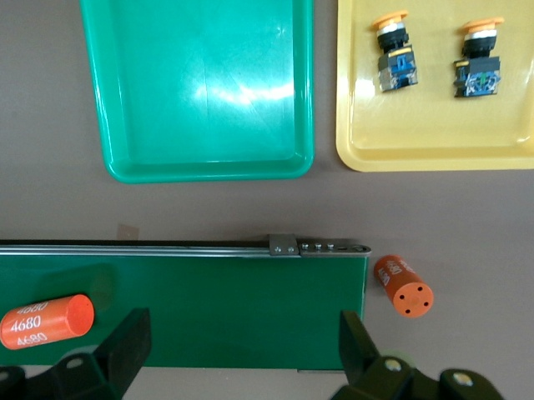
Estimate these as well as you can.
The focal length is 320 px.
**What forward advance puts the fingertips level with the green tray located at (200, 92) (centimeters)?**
24.4 centimeters

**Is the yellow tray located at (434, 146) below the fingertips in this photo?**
No

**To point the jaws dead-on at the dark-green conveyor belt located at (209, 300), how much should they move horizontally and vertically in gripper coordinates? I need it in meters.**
Left 0.057 meters, then down 0.080 meters

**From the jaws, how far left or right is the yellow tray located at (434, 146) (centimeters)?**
Right 21.7 centimeters

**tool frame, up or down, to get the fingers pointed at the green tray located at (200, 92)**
Up

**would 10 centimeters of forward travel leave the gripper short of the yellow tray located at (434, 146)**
Yes

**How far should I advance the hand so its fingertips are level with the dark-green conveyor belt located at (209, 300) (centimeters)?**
20.5 centimeters

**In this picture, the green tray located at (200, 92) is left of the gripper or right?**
Left

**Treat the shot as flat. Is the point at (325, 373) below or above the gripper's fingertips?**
Below

